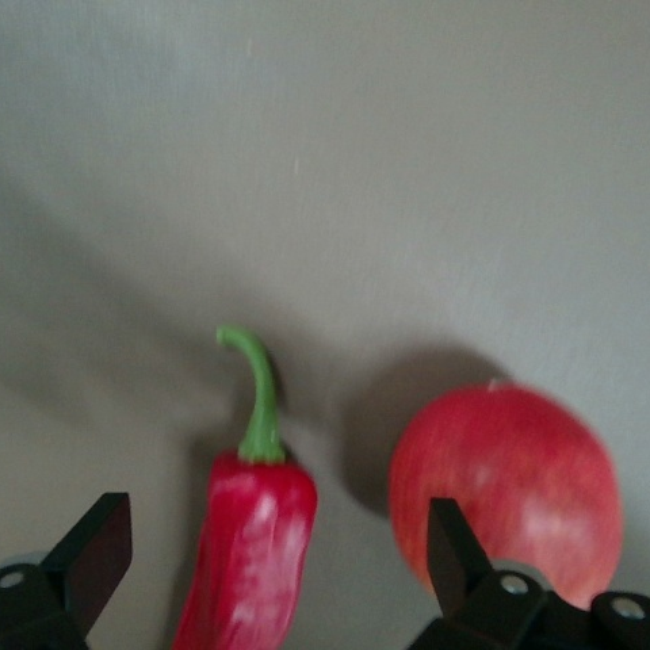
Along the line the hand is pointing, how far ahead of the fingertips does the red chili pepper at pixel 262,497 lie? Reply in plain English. Ignoring sideways offset, the red chili pepper at pixel 262,497 is ahead of the fingertips along the gripper's pointing direction by 20 millimetres.
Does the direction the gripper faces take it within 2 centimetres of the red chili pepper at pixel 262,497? Yep
